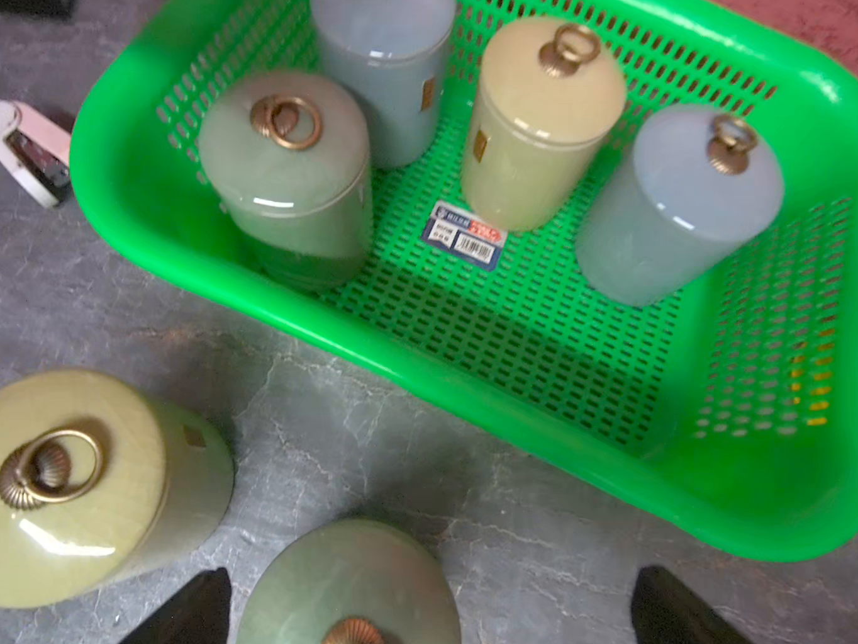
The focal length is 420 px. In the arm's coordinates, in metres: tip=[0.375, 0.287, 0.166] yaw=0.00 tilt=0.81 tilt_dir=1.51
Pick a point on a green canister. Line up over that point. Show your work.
Green canister: at (351, 632)
Where the gripper would land: (415, 565)
Gap right in the picture ≈ -0.021 m
Gap up in the picture ≈ -0.019 m
Picture right, in the arm's axes = (cos(yaw), sin(yaw)) = (cos(0.00), sin(0.00)) = (1.000, 0.000)
Picture up, in the arm's axes = (-sin(yaw), cos(yaw)) = (0.000, 1.000)
Move = gap right · picture right + gap up · picture up = -0.021 · (1.000, 0.000) + (-0.019) · (0.000, 1.000) = (-0.021, -0.019) m
Target = tip + move = (0.375, 0.287) + (-0.021, -0.019) = (0.354, 0.268) m
Length of the move = √((-0.021)² + (-0.019)²) = 0.028 m
Lined up before moving (within 0.02 m)? 0.028 ≥ 0.02, so no
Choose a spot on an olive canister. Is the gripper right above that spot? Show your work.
Olive canister: at (44, 488)
Where the gripper would land: (415, 565)
Gap right in the picture ≈ -0.126 m
Gap up in the picture ≈ 0.023 m
Picture right, in the arm's axes = (cos(yaw), sin(yaw)) = (cos(0.00), sin(0.00)) = (1.000, 0.000)
Picture up, in the arm's axes = (-sin(yaw), cos(yaw)) = (0.000, 1.000)
Move = gap right · picture right + gap up · picture up = -0.126 · (1.000, 0.000) + 0.023 · (0.000, 1.000) = (-0.126, 0.023) m
Target = tip + move = (0.375, 0.287) + (-0.126, 0.023) = (0.249, 0.310) m
Length of the move = √((-0.126)² + 0.023²) = 0.128 m
Lined up (within 0.02 m)? 0.128 ≥ 0.02, so no
